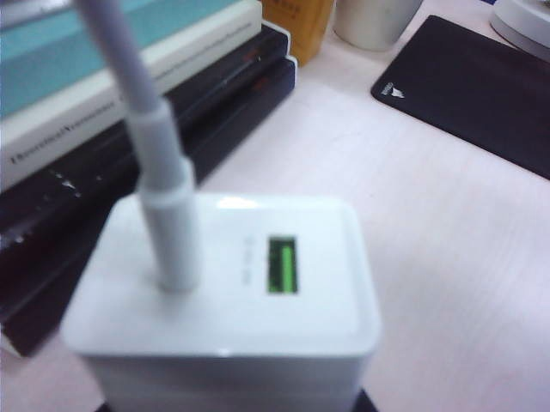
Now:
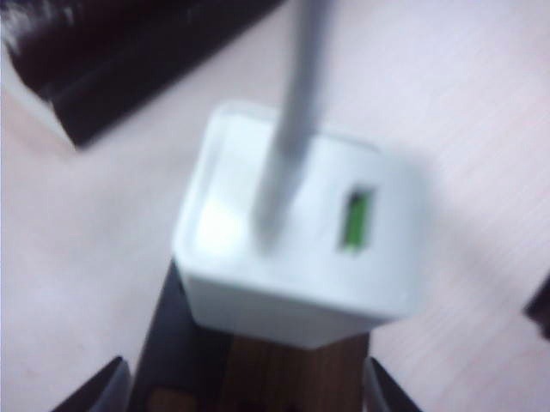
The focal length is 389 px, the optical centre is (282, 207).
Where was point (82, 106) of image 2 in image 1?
[31, 317]
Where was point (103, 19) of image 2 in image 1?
[50, 234]
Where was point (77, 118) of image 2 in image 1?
[26, 329]
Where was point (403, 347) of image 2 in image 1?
out of view
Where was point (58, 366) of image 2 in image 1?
out of view
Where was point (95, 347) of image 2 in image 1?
out of view
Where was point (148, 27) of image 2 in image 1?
[91, 229]
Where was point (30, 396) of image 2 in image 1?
out of view
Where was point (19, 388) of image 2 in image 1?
out of view
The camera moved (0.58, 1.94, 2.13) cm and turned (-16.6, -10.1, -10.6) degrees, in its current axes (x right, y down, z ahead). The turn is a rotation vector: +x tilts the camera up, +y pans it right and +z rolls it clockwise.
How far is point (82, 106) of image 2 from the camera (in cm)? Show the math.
Same point in image 1: (31, 317)
Lens distortion: small
With the camera's turn undone = (31, 317) rotated by (16.6, 10.1, 10.6) degrees = (119, 161)
Parallax in y = 161 - 106 = 55 px
Pixels from centre = 161 - 207 = -46 px
Depth = (focal length * move down - pixels from centre * move ahead) / parallax = (389 * 1.94 - (-46) * 2.13) / 55 = (754.66 - (-97.98)) / 55 = 852.64 / 55 = 15.5 cm
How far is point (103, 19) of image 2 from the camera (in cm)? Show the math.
Same point in image 1: (50, 234)
Lens distortion: small
With the camera's turn undone = (50, 234) rotated by (16.6, 10.1, 10.6) degrees = (138, 87)
Parallax in y = 87 - 19 = 68 px
Pixels from centre = 87 - 207 = -120 px
Depth = (focal length * move down - pixels from centre * move ahead) / parallax = (389 * 1.94 - (-120) * 2.13) / 68 = (754.66 - (-255.6)) / 68 = 1010.26 / 68 = 14.9 cm
